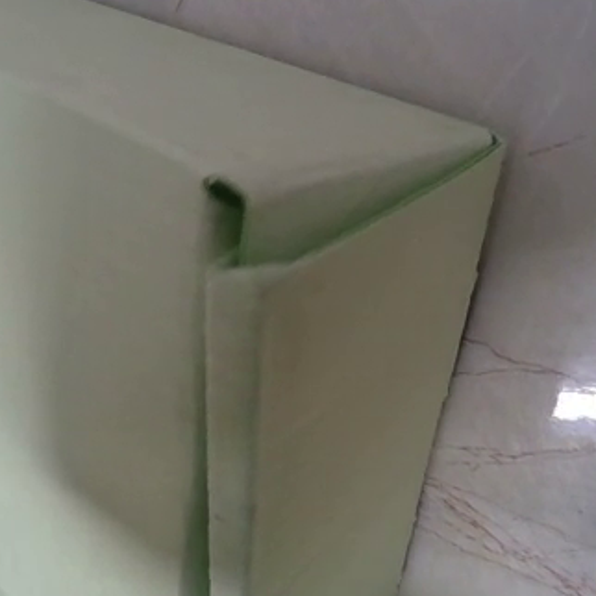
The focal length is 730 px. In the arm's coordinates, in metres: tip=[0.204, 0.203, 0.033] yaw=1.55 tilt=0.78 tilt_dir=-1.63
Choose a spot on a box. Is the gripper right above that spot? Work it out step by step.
Box: at (149, 269)
Spot straight below the gripper: (269, 560)
Gap right in the image ~ -0.002 m
Gap up in the image ~ 0.044 m
Image right, in the arm's axes = (cos(yaw), sin(yaw)) = (cos(1.55), sin(1.55)) = (0.021, 1.000)
Image up, in the arm's axes = (-sin(yaw), cos(yaw)) = (-1.000, 0.021)
Move = gap right * image right + gap up * image up = -0.002 * (0.021, 1.000) + 0.044 * (-1.000, 0.021) = (-0.044, -0.001) m
Target = tip + move = (0.204, 0.203) + (-0.044, -0.001) = (0.160, 0.202) m
Length of the move = sqrt((-0.044)**2 + (-0.001)**2) = 0.044 m
Lined up (within 0.02 m)? 0.044 >= 0.02, so no
